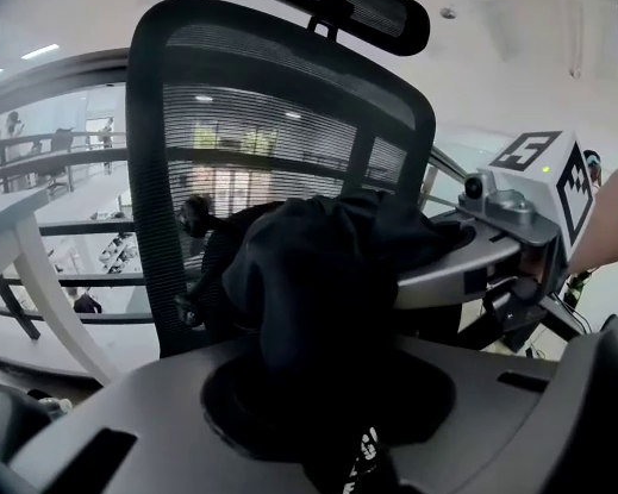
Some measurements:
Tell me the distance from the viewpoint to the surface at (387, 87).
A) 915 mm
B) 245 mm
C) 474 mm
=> B
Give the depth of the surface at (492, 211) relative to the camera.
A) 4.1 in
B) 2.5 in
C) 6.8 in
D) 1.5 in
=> A
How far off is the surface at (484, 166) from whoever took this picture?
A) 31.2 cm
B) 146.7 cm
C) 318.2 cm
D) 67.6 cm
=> C
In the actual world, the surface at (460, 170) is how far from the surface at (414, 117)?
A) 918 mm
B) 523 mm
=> A
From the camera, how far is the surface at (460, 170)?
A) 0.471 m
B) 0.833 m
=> B
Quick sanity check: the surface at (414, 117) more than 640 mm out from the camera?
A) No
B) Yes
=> A
